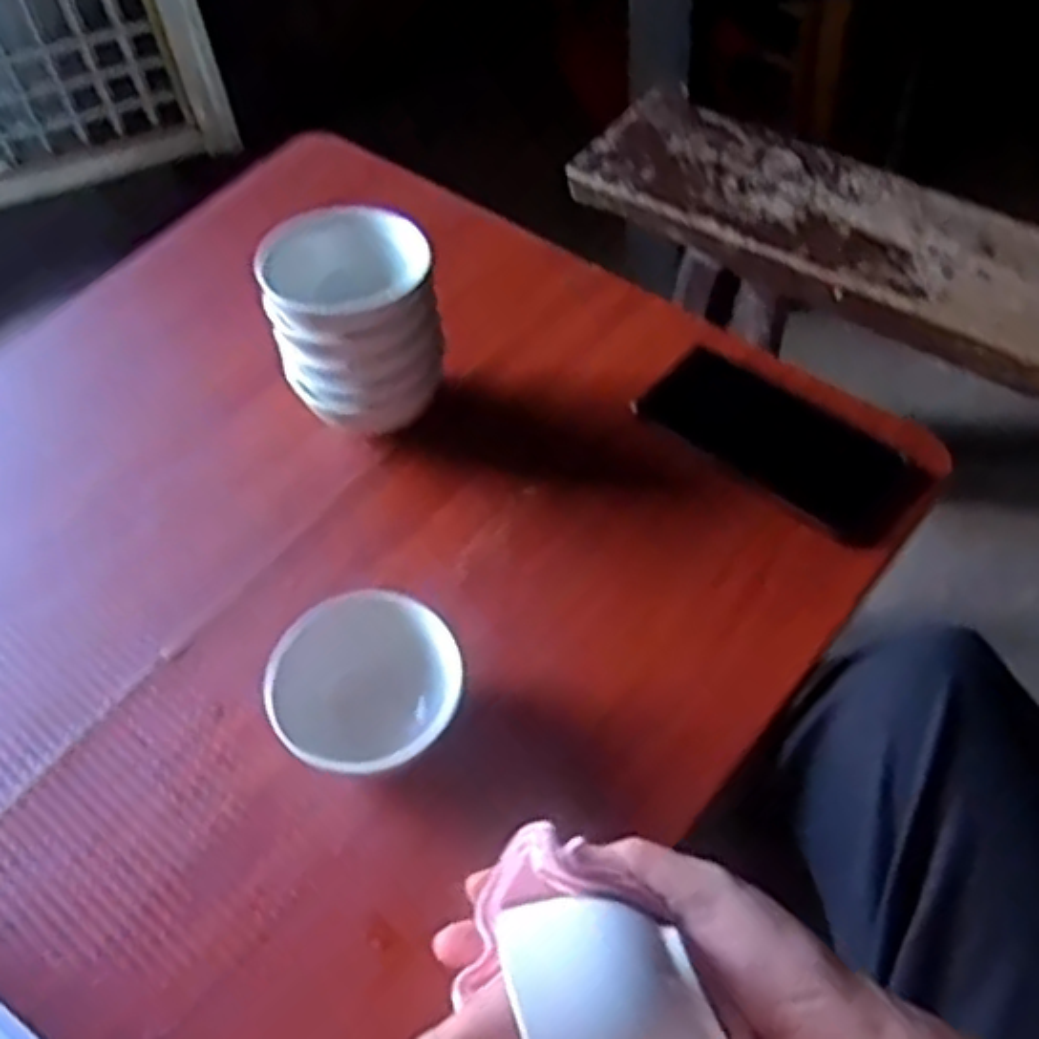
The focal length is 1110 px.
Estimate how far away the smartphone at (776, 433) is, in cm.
70.2
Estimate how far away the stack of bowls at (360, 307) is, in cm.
68.2
